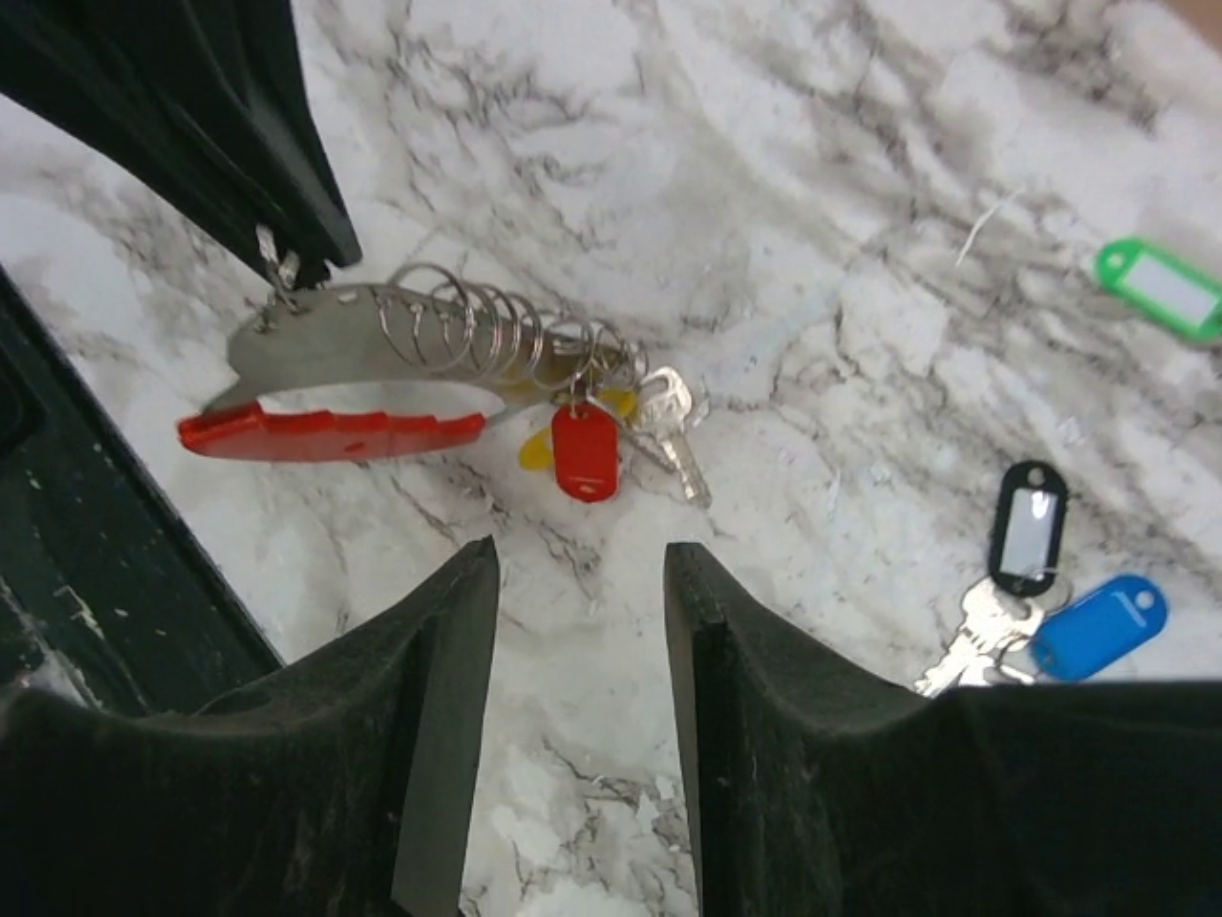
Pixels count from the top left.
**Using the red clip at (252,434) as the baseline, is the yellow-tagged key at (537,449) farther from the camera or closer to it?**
farther

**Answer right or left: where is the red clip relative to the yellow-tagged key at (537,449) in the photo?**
left

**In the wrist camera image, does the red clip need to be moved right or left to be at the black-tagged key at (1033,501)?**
right

